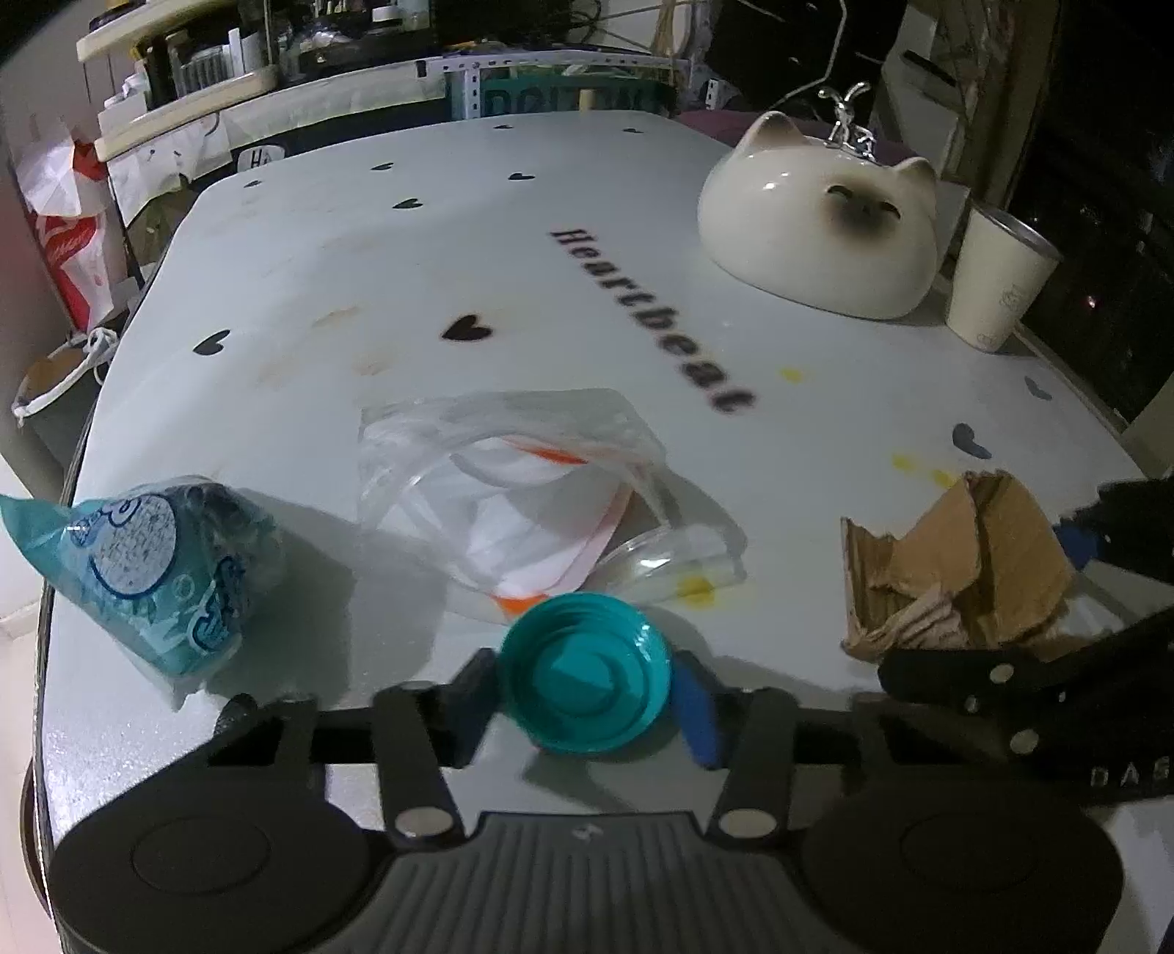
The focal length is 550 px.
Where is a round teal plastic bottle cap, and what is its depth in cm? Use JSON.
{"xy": [585, 674], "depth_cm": 15.1}
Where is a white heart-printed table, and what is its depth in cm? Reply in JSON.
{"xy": [602, 243], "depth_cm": 34.9}
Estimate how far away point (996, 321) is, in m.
0.296
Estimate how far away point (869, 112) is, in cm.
80.4
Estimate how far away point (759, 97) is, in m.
0.740
